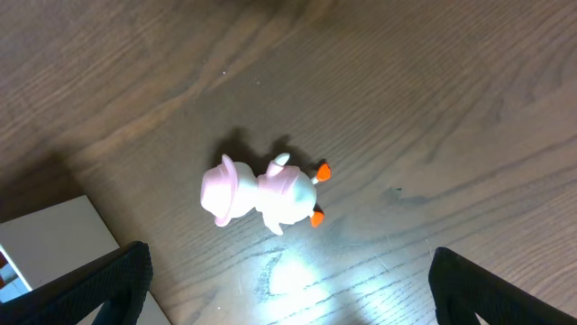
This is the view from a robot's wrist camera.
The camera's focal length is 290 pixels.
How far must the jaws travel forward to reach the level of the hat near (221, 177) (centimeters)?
~15.4 centimeters
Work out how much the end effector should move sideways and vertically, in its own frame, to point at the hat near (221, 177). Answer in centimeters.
left by 5.7 centimeters, down by 4.8 centimeters
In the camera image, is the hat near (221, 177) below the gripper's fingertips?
no
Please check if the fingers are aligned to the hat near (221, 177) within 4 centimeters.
no
